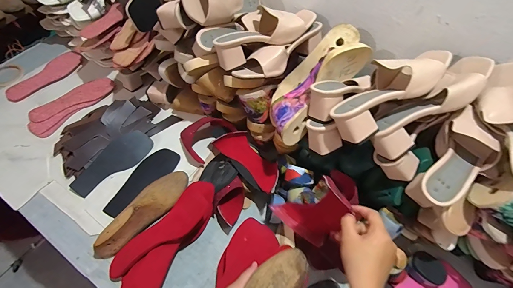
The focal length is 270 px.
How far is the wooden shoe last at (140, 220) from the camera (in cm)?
58.1
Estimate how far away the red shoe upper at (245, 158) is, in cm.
61.0
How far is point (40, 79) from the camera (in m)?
0.843
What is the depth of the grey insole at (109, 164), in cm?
67.3
